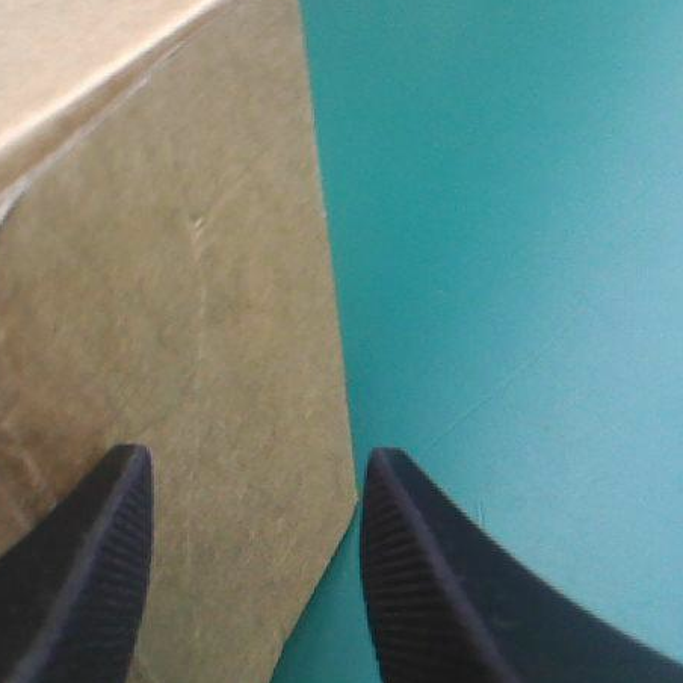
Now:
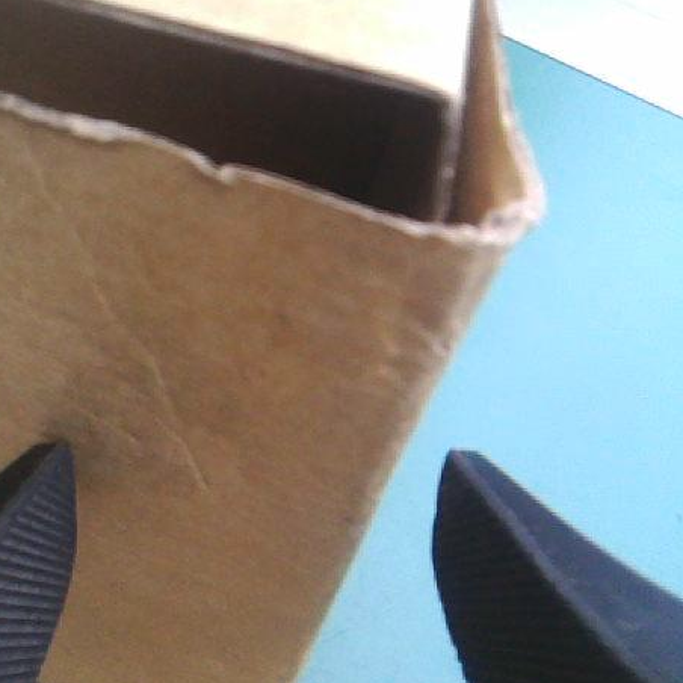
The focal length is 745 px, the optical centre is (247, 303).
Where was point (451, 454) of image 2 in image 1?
on the gripper
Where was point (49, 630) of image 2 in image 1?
on the gripper
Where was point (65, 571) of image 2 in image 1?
on the gripper
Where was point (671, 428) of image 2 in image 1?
out of view
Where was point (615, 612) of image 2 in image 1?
on the gripper
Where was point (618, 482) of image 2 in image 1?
out of view
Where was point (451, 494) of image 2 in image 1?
on the gripper
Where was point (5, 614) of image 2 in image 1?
on the gripper
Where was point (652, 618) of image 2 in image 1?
on the gripper
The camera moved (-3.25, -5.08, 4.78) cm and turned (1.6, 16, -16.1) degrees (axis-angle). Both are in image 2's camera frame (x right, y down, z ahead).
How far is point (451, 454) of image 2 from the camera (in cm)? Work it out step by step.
In image 1: it moves with the camera, so can't triangulate
Depth ≈ 11.8 cm
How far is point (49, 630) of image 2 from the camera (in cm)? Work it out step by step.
In image 1: it moves with the camera, so can't triangulate
Depth ≈ 10.9 cm
